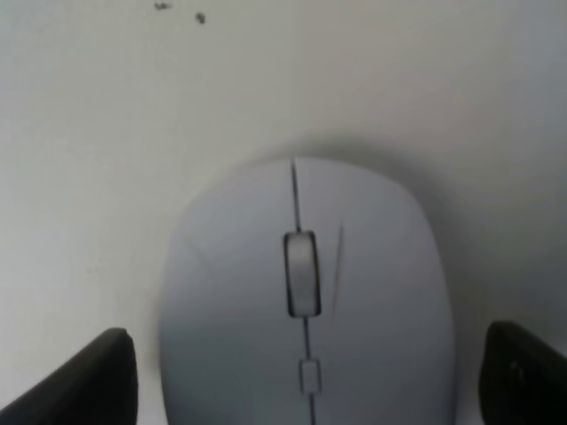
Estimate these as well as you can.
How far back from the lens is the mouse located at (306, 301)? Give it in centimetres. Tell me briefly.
I'd estimate 10.5 cm.
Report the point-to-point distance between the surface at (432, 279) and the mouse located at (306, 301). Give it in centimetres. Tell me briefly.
Close to 2.6 cm.
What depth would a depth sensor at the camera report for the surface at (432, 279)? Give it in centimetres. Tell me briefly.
10.7 cm or so.
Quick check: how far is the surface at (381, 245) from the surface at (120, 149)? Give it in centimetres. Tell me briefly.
Estimated: 6.3 cm.
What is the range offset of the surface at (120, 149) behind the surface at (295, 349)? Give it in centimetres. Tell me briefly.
Something like 2.1 cm.
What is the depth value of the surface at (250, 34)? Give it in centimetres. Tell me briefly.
About 12.1 cm.
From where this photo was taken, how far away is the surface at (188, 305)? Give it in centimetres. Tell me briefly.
It's 10.9 cm away.
